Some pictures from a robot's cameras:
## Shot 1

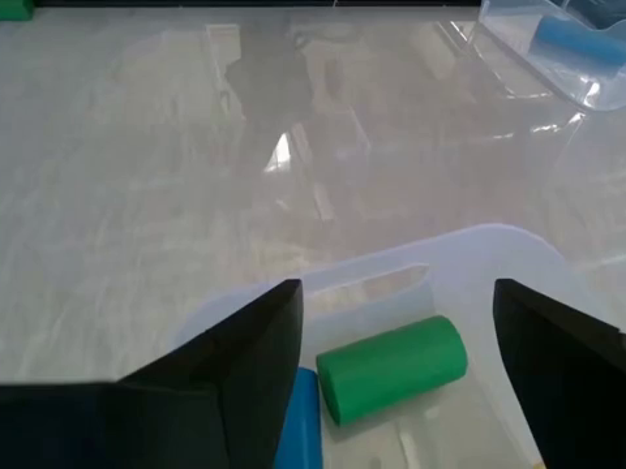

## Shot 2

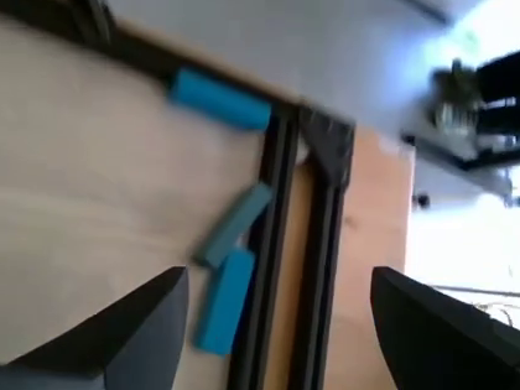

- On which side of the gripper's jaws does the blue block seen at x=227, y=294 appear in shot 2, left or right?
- left
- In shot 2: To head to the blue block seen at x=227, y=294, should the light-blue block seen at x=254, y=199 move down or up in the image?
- down
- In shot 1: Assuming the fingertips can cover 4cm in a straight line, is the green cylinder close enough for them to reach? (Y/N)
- N
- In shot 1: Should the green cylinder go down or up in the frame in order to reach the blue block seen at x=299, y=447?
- down
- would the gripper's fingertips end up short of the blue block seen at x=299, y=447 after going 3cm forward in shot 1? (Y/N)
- N
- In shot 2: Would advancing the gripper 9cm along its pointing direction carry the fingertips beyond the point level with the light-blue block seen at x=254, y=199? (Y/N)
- N
